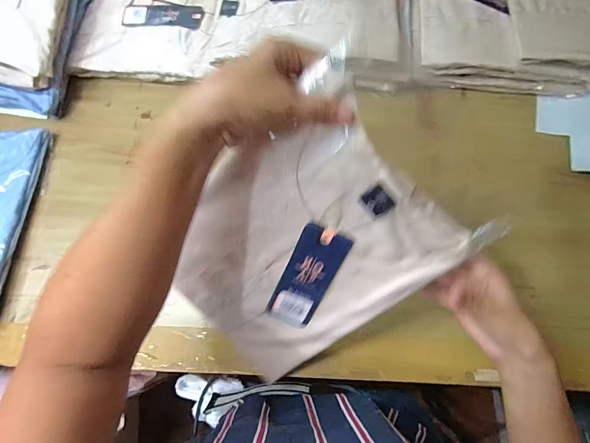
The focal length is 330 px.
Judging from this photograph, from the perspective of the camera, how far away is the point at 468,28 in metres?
0.456

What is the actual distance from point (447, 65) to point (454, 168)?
145 mm

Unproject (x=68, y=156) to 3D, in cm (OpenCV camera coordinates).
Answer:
(-32.7, -9.5, 51.5)

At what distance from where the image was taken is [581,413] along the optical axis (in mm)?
601

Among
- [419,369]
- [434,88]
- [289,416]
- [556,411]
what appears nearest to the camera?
[556,411]

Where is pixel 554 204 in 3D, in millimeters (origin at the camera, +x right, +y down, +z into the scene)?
(349, -22, 419)

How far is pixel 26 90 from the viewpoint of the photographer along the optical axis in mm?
494

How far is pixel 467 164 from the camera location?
1.494 feet

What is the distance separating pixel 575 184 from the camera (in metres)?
0.415

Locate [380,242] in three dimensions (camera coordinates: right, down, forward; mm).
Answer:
(78, 19, 296)

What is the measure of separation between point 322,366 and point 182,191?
0.267m

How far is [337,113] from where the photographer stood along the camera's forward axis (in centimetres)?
22.9

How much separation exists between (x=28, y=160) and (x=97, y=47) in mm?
199

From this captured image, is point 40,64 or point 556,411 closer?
point 556,411

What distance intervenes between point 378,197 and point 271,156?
9.1cm

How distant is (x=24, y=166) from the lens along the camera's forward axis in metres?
0.488

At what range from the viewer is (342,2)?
1.532 ft

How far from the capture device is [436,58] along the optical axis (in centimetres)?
45.0

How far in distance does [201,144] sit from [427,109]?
0.395 meters

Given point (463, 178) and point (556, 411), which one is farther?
point (463, 178)

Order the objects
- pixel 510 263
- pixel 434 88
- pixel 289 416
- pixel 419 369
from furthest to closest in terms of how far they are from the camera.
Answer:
pixel 434 88 → pixel 510 263 → pixel 419 369 → pixel 289 416

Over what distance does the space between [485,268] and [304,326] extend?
187mm

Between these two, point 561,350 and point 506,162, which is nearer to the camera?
point 561,350
